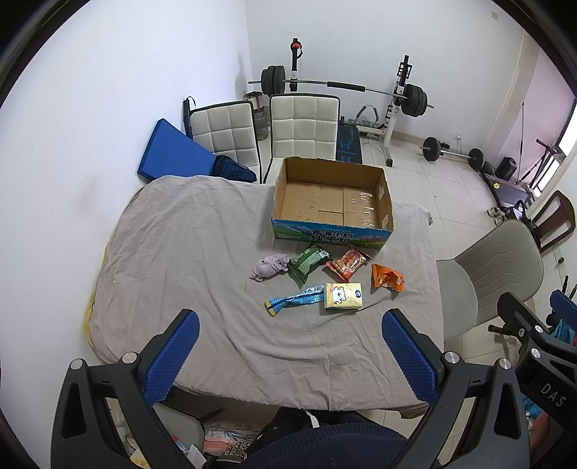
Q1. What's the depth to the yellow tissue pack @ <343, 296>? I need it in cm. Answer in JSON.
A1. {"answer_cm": 54}

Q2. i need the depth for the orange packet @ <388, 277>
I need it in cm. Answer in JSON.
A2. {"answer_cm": 58}

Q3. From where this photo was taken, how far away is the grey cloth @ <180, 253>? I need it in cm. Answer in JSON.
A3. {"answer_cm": 65}

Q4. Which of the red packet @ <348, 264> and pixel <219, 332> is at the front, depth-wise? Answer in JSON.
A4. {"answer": "pixel <219, 332>"}

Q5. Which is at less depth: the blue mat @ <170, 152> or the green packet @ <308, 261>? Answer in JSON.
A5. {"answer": "green packet"}

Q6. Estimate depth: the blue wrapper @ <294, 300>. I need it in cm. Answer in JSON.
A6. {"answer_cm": 57}

